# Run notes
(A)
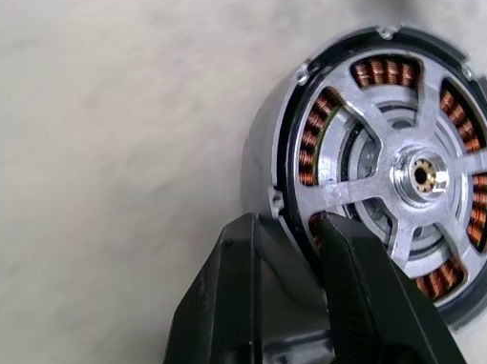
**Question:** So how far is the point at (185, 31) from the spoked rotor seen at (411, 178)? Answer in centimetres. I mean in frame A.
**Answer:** They're about 8.7cm apart.

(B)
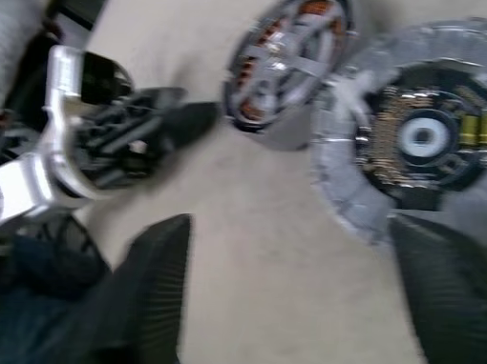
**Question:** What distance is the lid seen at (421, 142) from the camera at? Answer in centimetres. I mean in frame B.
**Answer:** Depth: 13.0cm.

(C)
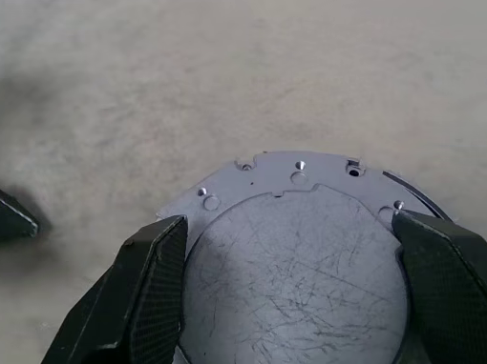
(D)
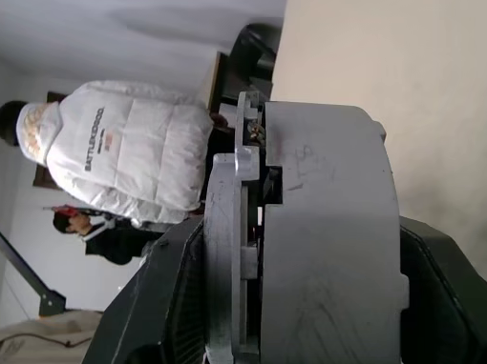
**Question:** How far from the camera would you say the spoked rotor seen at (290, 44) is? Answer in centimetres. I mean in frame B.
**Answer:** 19.7cm.

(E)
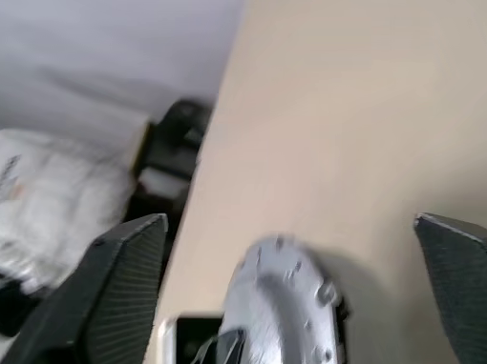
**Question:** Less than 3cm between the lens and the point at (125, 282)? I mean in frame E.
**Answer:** No.

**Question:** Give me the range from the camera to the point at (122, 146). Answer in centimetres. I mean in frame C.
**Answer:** About 17.4cm from the camera.

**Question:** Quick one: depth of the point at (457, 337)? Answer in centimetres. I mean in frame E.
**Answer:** It's about 8.0cm away.

